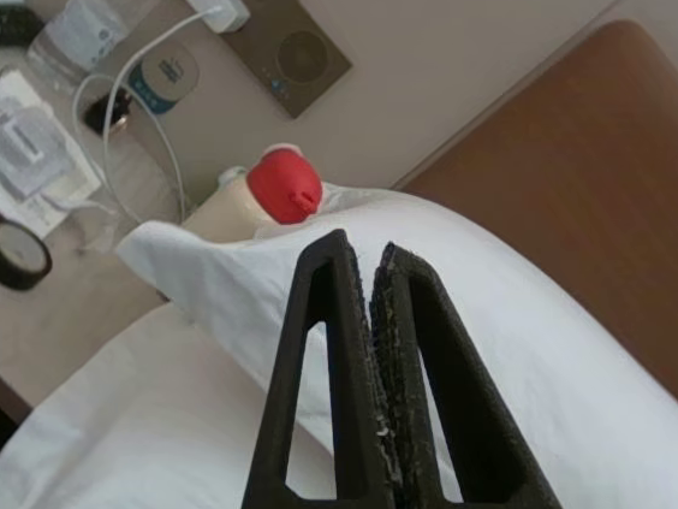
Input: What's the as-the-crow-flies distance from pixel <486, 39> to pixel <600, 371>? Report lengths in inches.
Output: 17.0
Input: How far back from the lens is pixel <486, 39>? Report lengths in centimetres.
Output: 88.4
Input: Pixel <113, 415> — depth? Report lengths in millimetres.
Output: 526
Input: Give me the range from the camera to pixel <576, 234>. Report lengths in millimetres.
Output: 890
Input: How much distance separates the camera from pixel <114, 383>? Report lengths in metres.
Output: 0.583
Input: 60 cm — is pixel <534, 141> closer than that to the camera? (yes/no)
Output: No
